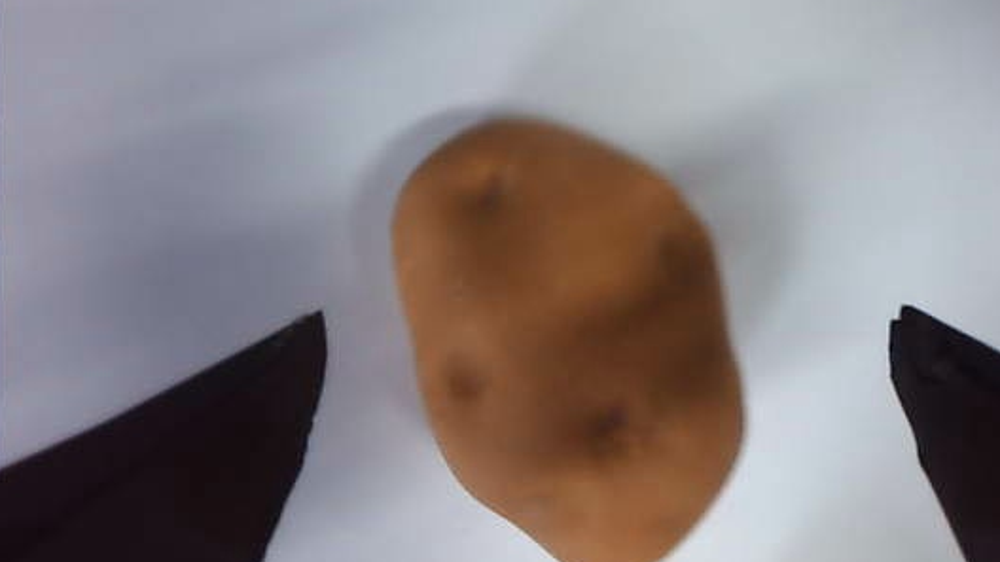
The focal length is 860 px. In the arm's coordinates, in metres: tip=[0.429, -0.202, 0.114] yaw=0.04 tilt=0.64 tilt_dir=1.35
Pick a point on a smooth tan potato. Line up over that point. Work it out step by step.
Smooth tan potato: at (561, 345)
Going straight down, the gripper lands at: (585, 348)
Gap right in the picture ≈ -0.004 m
Gap up in the picture ≈ 0.000 m
Picture right, in the arm's axes = (cos(yaw), sin(yaw)) = (cos(0.04), sin(0.04)) = (0.999, 0.040)
Picture up, in the arm's axes = (-sin(yaw), cos(yaw)) = (-0.040, 0.999)
Move = gap right × picture right + gap up × picture up = -0.004 × (0.999, 0.040) + 0.000 × (-0.040, 0.999) = (-0.004, 0.000) m
Target = tip + move = (0.429, -0.202) + (-0.004, 0.000) = (0.425, -0.202) m
Length of the move = √((-0.004)² + 0.000²) = 0.004 m
Lined up already (within 0.02 m)? 0.004 < 0.02, so yes
